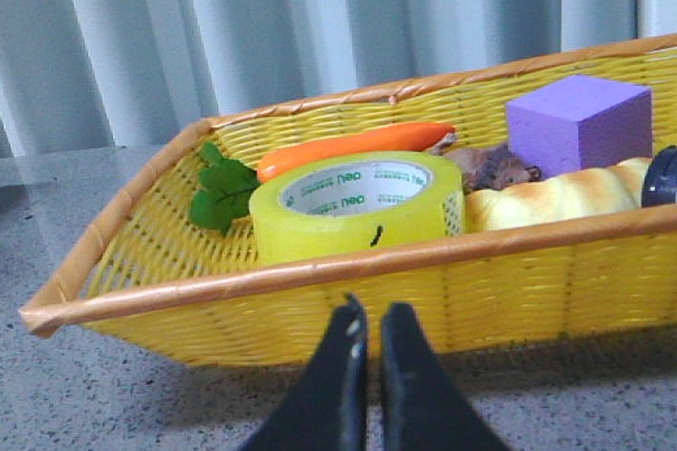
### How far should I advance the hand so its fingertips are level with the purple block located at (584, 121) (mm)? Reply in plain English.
Only counting the approach direction, the purple block located at (584, 121) is forward of the fingertip plane by 243 mm.

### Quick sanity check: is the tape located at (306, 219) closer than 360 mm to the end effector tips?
yes

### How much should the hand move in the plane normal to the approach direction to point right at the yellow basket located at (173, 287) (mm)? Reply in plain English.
In the gripper's frame, pointing the fingers straight at the yellow basket located at (173, 287) calls for a shift of 67 mm left and 45 mm down.

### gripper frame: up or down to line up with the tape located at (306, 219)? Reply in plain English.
For pointing at the tape located at (306, 219), the required vertical shift in the gripper's frame is down.

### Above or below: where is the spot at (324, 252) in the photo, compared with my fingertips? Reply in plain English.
The spot at (324, 252) appears above the fingertips in the photo.

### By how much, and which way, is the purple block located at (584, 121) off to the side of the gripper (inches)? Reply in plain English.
Centering the tool tip on the purple block located at (584, 121) calls for a sideways translation of 4.9 in right.

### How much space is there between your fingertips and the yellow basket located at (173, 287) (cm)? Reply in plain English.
Measured from the fingertips, the yellow basket located at (173, 287) is 12.8 cm away.

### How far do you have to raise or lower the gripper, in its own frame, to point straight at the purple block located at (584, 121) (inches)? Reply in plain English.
In the end effector's frame, the vertical correction needed to align with the purple block located at (584, 121) is 1.0 in down.

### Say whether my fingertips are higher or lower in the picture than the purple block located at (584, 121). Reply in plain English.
The fingertips are lower in the picture.

